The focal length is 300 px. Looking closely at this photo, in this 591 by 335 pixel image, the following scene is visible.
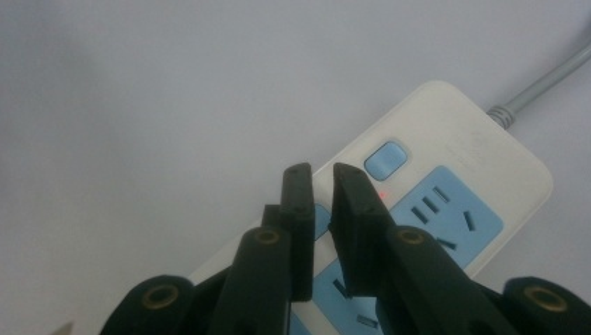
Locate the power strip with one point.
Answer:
(461,182)

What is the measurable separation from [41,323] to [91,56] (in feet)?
0.463

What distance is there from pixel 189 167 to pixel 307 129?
0.064 metres

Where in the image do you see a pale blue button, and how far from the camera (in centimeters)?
(385, 160), 12.9 centimeters

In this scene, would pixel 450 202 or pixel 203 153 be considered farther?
pixel 203 153

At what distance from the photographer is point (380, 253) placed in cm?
7.6

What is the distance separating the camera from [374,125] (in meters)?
0.135

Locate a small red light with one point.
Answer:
(381, 195)

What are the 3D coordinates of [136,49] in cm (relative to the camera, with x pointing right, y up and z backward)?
(-9.4, 6.9, -17.8)

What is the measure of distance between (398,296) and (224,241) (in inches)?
3.82

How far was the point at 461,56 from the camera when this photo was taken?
0.176 metres

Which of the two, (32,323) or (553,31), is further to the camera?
(553,31)

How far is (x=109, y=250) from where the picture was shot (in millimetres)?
144

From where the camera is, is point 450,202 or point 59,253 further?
point 59,253

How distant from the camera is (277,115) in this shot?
16.4 cm

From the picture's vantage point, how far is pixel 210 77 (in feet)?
0.563

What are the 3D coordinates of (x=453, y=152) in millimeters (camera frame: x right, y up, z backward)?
(67, 7, -129)

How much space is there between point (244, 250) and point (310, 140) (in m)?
0.100

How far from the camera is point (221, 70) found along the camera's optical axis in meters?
0.173

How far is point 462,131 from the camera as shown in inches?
5.23
